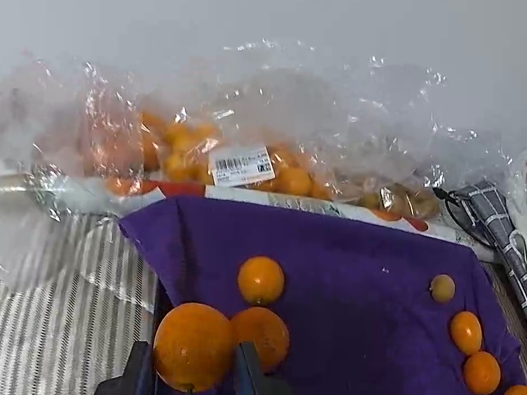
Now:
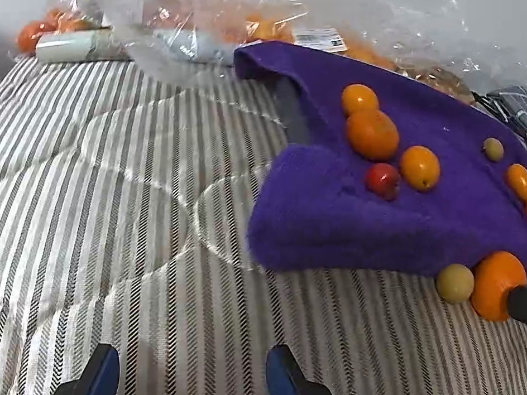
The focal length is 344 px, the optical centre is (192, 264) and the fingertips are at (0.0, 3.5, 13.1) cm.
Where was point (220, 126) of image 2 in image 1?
[88, 328]
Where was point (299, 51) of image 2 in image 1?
[199, 206]
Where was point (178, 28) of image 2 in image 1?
[66, 178]
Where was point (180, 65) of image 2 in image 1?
[71, 220]
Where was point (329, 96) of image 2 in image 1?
[222, 280]
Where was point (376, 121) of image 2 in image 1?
[264, 325]
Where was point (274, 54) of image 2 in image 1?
[158, 228]
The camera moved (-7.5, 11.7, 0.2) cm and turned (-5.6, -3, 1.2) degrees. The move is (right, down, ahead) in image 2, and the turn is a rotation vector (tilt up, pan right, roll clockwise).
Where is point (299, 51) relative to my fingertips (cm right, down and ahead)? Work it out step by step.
Same point in image 1: (199, 206)
Lens distortion: too large to triangulate
Depth by eye ~ 24.5 cm
Right of the camera ~ 9.2 cm
Down from the camera ~ -18.5 cm
From the fingertips = (right, down, depth) - fingertips = (9.2, -18.5, 24.5) - (0.0, 3.5, 13.1) = (9.2, -22.0, 11.4) cm
Between the fingers? no
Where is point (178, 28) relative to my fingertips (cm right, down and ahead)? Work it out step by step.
Same point in image 1: (66, 178)
Lens distortion: too large to triangulate
Depth by eye ~ 24.8 cm
Right of the camera ~ -1.3 cm
Down from the camera ~ -20.6 cm
From the fingertips = (right, down, depth) - fingertips = (-1.3, -20.6, 24.8) - (0.0, 3.5, 13.1) = (-1.3, -24.1, 11.7) cm
Between the fingers? no
